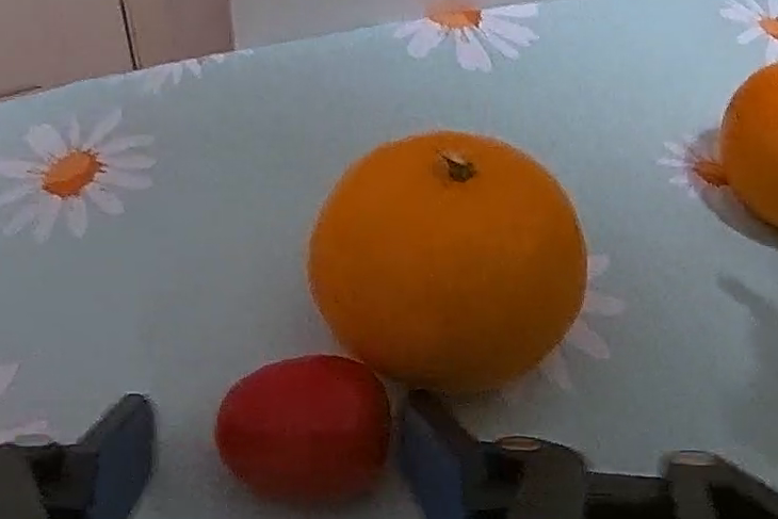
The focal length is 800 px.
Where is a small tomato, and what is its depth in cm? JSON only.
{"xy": [305, 443], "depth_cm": 14.8}
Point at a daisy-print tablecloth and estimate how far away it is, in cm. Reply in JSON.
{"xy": [182, 177], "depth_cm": 23.5}
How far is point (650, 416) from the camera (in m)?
0.169
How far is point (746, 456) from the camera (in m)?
0.157
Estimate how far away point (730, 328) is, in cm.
18.4
